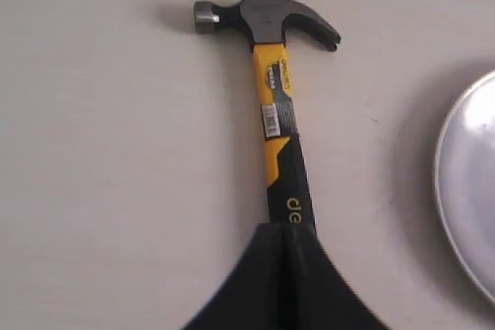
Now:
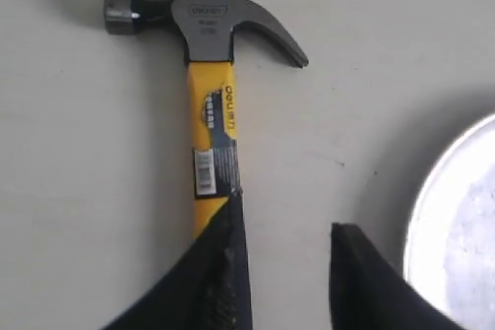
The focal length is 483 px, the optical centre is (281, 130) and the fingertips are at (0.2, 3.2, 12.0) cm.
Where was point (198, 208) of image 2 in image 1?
[268, 148]
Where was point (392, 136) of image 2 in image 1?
[412, 98]
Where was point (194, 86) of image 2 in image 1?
[258, 60]
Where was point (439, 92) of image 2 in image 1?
[443, 63]
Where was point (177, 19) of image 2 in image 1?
[244, 15]
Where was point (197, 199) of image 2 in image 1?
[266, 141]
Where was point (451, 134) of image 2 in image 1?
[457, 93]
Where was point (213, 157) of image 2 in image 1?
[276, 108]
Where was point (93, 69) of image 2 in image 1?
[186, 61]
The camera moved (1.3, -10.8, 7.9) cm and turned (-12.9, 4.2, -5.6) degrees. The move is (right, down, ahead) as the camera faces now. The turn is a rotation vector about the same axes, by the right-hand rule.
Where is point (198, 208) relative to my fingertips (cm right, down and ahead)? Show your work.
Match in image 1: (268, 148)
Lens distortion: small
Corrected for the turn = (268, 148) rotated by (12.9, -4.2, 5.6) degrees = (235, 35)
Parallax in y = 35 - 208 = -173 px
Pixels from centre = 35 - 130 = -95 px
Depth = (focal length * move down - pixels from centre * move ahead) / parallax = (483 * (-10.8) - (-95) * 7.9) / (-173) = (-5216.4 - (-750.5)) / (-173) = -4465.9 / (-173) = 25.8 cm
Right of the camera = (x - centre x) * depth / focal length = (198 - 281) * 25.8 / 483 = -4.4 cm
Down from the camera = (y - centre y) * depth / focal length = (208 - 130) * 25.8 / 483 = 4.2 cm
From the fingertips = (right, down, depth) - fingertips = (-4.4, 4.2, 25.8) - (0.2, 3.2, 12.0) = (-4.6, 1.0, 13.8) cm
Between the fingers? no
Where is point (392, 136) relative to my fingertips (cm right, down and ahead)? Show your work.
Match in image 1: (412, 98)
Lens distortion: small
Corrected for the turn = (412, 98) rotated by (12.9, -4.2, 5.6) degrees = (387, -1)
Parallax in y = -1 - 136 = -137 px
Pixels from centre = -1 - 130 = -131 px
Depth = (focal length * move down - pixels from centre * move ahead) / parallax = (483 * (-10.8) - (-131) * 7.9) / (-137) = (-5216.4 - (-1034.9)) / (-137) = -4181.5 / (-137) = 30.5 cm
Right of the camera = (x - centre x) * depth / focal length = (392 - 281) * 30.5 / 483 = 7.0 cm
Down from the camera = (y - centre y) * depth / focal length = (136 - 130) * 30.5 / 483 = 0.4 cm
From the fingertips = (right, down, depth) - fingertips = (7.0, 0.4, 30.5) - (0.2, 3.2, 12.0) = (6.8, -2.8, 18.5) cm
Between the fingers? no
